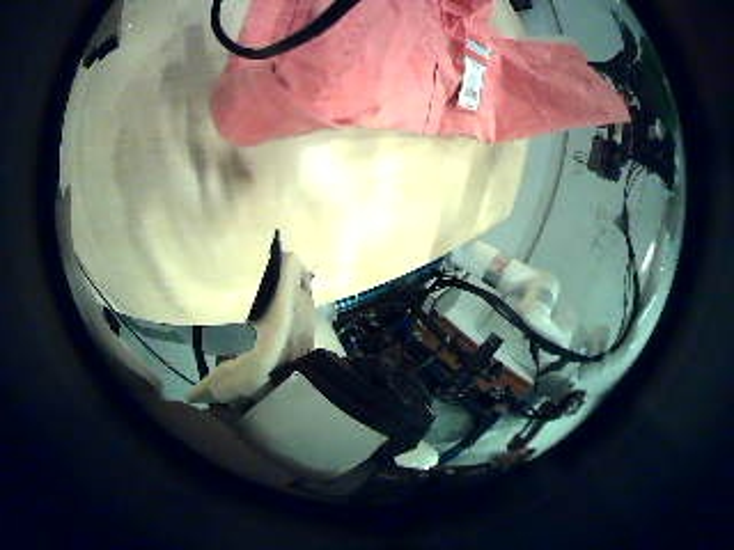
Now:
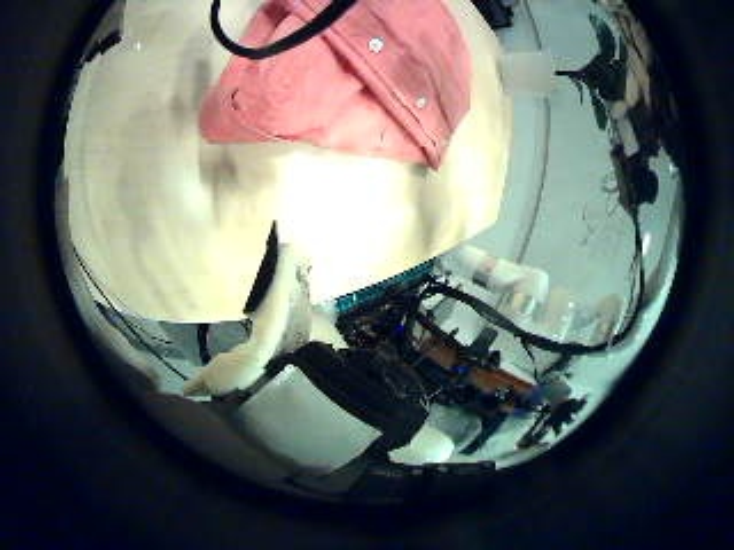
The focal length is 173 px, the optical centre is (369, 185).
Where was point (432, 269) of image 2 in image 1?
[441, 265]
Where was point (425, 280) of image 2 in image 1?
[433, 275]
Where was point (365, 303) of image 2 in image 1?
[369, 299]
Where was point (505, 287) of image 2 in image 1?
[515, 287]
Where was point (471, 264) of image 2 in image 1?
[482, 262]
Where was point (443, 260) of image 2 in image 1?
[454, 256]
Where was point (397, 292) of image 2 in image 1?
[404, 287]
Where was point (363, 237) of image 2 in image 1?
[368, 237]
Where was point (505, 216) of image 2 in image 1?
[519, 210]
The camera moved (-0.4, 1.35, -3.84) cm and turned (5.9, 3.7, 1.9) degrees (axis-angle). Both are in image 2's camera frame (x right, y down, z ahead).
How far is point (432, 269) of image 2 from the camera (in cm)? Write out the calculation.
Same point in image 1: (441, 265)
Lens distortion: too large to triangulate
Estimated depth ≈ 47.8 cm
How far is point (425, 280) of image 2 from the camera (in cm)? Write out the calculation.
Same point in image 1: (433, 275)
Lens distortion: too large to triangulate
Estimated depth ≈ 47.2 cm
